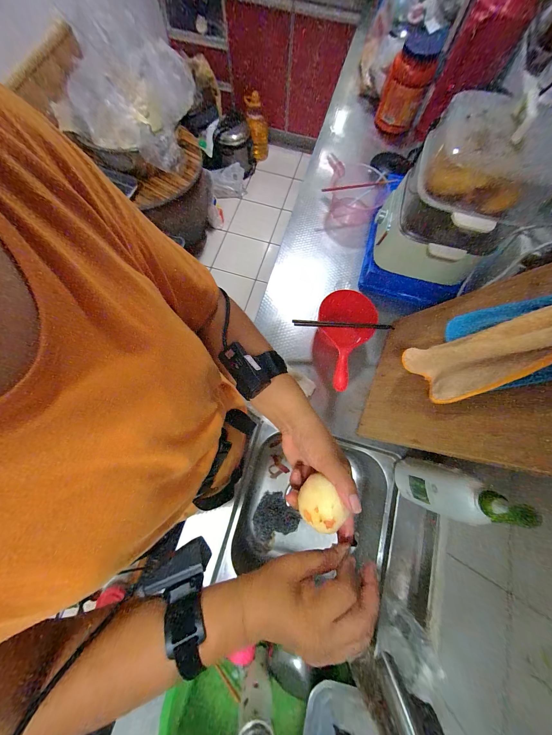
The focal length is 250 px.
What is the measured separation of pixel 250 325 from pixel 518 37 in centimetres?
109.4

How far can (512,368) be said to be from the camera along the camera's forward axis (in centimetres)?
34.6

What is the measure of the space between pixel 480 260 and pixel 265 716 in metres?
0.96

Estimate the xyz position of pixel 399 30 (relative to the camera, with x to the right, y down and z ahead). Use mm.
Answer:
(384, -1052, 777)

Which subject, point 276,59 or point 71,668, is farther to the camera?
point 276,59

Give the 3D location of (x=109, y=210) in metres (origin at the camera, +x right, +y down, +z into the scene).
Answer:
(-0.131, -0.124, 0.196)

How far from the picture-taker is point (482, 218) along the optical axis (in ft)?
1.44

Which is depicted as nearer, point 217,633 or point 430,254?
point 217,633

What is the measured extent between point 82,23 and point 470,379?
1736mm

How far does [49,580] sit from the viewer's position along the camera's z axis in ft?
0.56

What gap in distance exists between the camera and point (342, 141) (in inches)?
38.91

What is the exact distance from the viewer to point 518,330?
1.080ft

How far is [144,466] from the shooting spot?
21.8 cm

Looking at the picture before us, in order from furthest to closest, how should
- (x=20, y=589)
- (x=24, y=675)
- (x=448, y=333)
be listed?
(x=448, y=333), (x=24, y=675), (x=20, y=589)

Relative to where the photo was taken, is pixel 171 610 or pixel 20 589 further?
pixel 171 610

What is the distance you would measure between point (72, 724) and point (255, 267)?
1927 millimetres

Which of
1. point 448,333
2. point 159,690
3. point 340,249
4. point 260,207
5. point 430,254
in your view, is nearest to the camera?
point 159,690

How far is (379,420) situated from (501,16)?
968mm

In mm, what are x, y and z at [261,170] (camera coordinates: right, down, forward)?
(-107, -1474, 1860)

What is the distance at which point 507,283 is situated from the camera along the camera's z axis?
1.428ft

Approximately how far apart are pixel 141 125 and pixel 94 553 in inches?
52.06

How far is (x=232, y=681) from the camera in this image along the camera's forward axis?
558mm

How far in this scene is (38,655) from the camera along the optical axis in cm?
22.0
